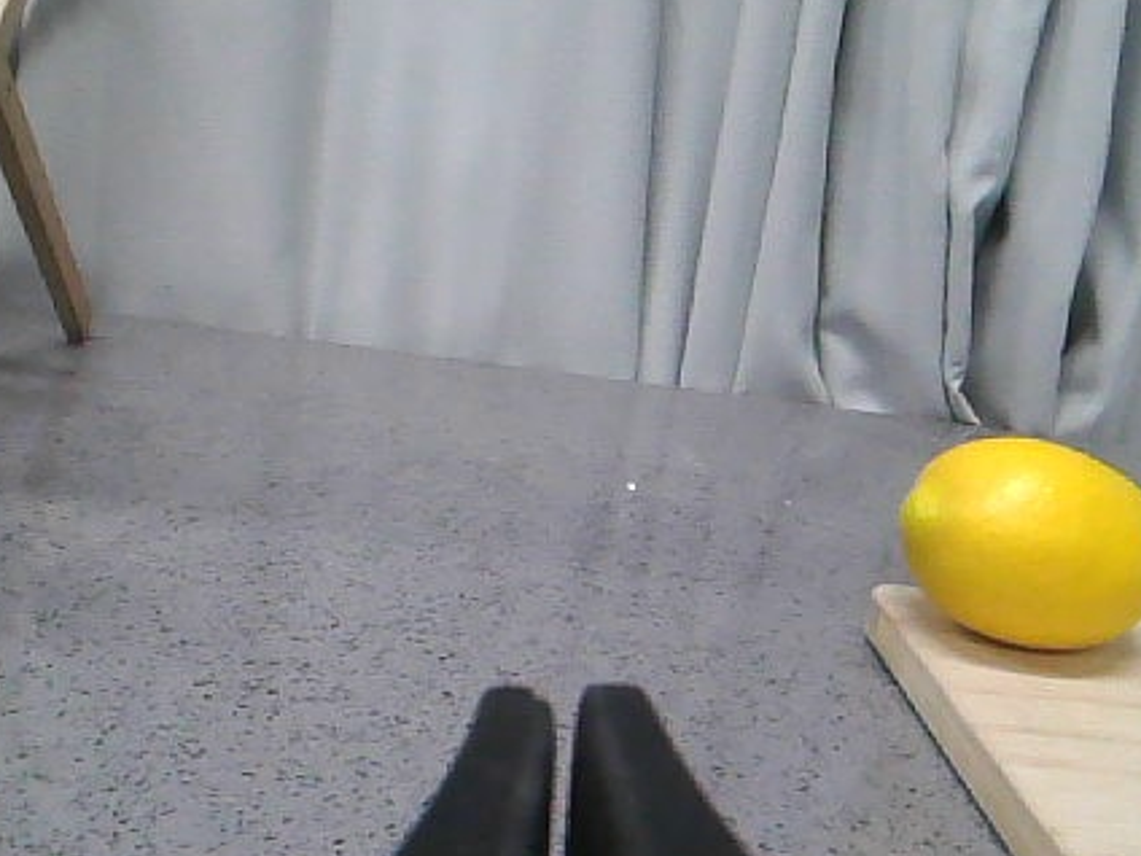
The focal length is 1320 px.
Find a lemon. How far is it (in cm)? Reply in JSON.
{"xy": [1029, 537], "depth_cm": 38.8}
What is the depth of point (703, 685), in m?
0.407
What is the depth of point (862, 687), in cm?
42.0
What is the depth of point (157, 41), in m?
0.717
